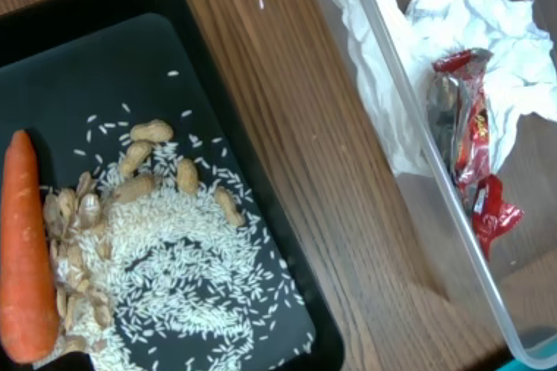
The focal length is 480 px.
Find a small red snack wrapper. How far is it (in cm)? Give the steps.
Location: (459, 126)
Edges: (452, 54), (491, 243)
Size in the image = √((491 - 452)² + (243 - 54)²) = 193 px
Physical size ≈ 12.6 cm
Depth = focal length × physical size / size in the image = 480 × 12.6 / 193 = 31.3 cm
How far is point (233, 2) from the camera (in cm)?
31.6
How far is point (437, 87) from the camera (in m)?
0.31
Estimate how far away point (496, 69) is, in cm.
33.1
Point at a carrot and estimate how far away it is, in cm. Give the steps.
Location: (28, 320)
Edges: (27, 138), (27, 362)
Size in the image = 362 - 138 = 224 px
Physical size ≈ 13.1 cm
Depth = focal length × physical size / size in the image = 480 × 13.1 / 224 = 28.1 cm
